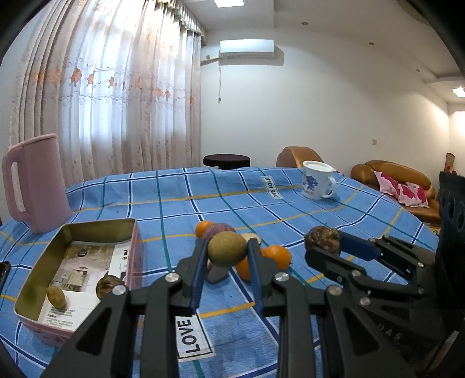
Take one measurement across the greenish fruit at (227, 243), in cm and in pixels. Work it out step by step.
Real size ≈ 2.5 cm
Opposite edges: (227, 230), (227, 267)
Size in pixels = 267 − 230 = 37 px
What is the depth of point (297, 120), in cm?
228.3
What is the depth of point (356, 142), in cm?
217.3
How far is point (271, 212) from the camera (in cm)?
38.9
